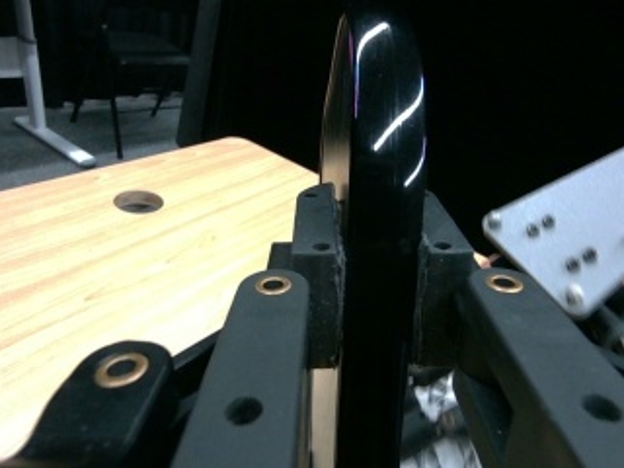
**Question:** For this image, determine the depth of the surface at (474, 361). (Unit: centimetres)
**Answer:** 7.4 centimetres.

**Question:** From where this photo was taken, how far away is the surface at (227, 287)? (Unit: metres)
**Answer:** 0.378 metres.

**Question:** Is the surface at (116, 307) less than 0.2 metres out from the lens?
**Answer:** No.

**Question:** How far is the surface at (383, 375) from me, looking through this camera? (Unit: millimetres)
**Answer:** 86 millimetres.

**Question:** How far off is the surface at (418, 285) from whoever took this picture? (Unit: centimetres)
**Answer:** 8.4 centimetres.

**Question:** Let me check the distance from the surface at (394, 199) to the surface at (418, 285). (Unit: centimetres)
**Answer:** 1.8 centimetres.

